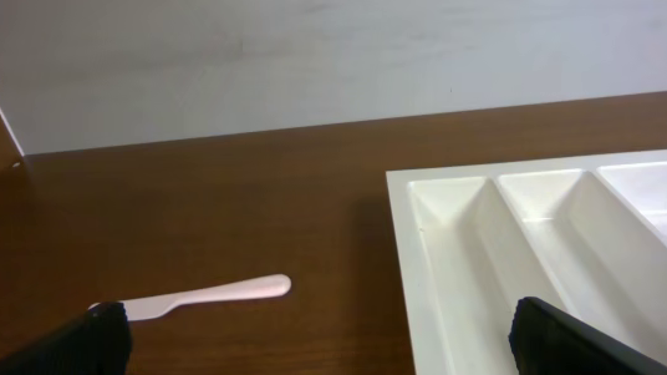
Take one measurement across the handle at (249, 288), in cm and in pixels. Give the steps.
Real size ≈ 9.4 cm
Endpoints: (177, 299), (291, 283)
Size in the image = √((291 - 177)² + (299 - 283)²) = 115 px
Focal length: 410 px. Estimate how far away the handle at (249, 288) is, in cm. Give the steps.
Distance from the camera = focal length · real size / size in the image = 410 · 9.4 / 115 = 33.5 cm
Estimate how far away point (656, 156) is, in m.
0.349
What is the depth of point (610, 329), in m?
0.262
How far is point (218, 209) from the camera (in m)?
0.442
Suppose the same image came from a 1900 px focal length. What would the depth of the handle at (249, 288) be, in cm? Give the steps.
Distance from the camera = focal length · real size / size in the image = 1900 · 9.4 / 115 = 155.3 cm
